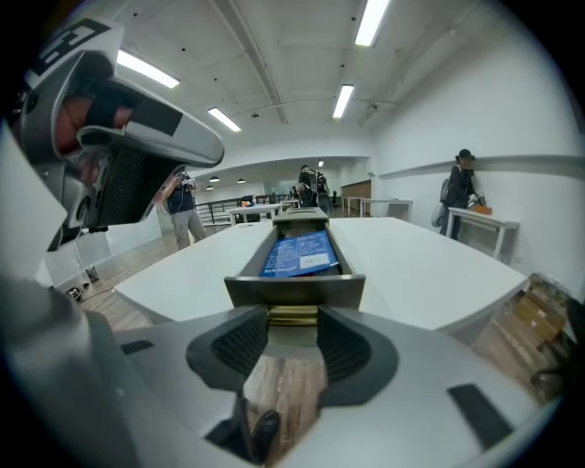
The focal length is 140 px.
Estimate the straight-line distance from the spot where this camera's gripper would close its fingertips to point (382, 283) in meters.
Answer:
0.144

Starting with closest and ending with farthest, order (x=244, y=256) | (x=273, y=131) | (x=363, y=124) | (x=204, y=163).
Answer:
(x=204, y=163), (x=244, y=256), (x=363, y=124), (x=273, y=131)

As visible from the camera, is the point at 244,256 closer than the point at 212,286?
No

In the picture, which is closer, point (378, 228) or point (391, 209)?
point (378, 228)

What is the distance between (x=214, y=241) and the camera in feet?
1.359

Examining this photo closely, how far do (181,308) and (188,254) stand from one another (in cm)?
23.0

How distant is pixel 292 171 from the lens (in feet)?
16.770

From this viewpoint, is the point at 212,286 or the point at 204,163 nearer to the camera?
the point at 204,163

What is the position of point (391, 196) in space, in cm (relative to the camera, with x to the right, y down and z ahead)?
(273.8, -116.8, 332.0)

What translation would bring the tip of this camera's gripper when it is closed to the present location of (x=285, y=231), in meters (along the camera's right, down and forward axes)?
(-0.011, -0.065, 0.180)

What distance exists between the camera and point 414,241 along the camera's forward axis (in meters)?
0.301

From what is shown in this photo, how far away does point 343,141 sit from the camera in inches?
147.24

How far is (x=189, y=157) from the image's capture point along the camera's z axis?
0.073 metres

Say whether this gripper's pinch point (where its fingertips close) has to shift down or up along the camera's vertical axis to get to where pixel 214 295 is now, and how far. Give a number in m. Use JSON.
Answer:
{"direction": "down", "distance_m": 0.027}

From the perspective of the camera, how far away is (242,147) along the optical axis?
159.11 inches

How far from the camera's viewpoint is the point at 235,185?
547.2cm

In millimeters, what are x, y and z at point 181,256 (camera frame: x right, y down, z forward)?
(-295, 49, 302)

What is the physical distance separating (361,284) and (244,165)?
5.288m

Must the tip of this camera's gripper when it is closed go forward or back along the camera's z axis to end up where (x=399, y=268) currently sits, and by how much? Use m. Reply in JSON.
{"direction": "forward", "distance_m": 0.091}

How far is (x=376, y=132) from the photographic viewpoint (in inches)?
127.34

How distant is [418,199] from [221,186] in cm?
681.0

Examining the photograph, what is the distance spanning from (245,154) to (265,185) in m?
1.488

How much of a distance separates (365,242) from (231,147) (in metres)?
5.390

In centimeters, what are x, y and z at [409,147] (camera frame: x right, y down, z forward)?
(249.6, -195.8, 215.8)

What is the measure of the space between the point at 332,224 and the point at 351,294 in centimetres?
44.9

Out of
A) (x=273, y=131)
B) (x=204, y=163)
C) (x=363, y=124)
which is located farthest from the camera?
(x=273, y=131)

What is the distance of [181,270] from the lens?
0.765 feet
